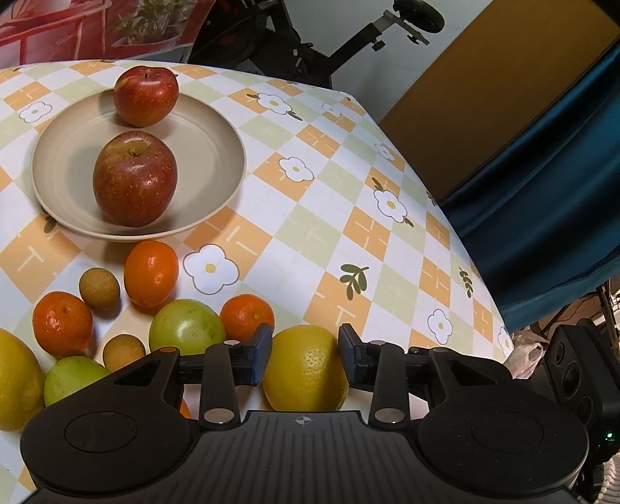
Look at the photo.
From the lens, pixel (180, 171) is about 0.23 m away.
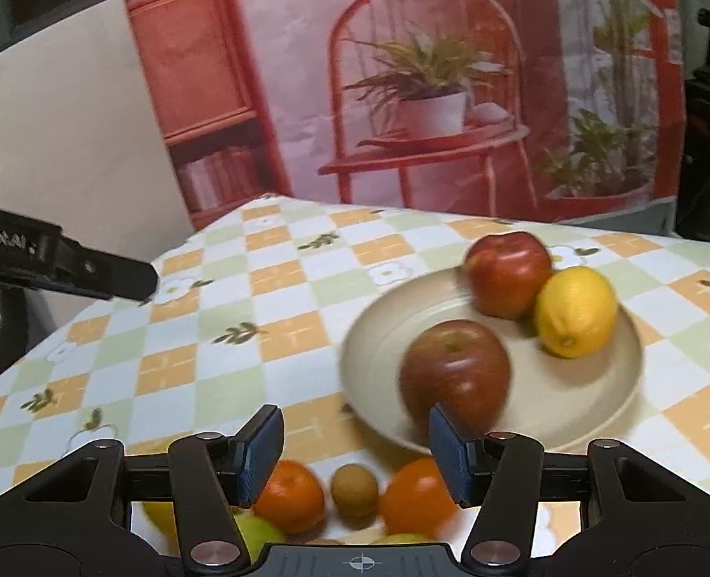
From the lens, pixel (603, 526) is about 0.06 m away.
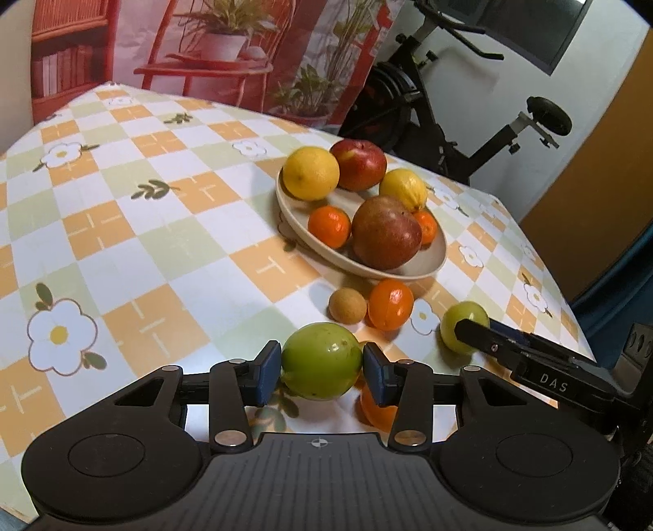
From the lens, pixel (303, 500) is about 0.04 m away.
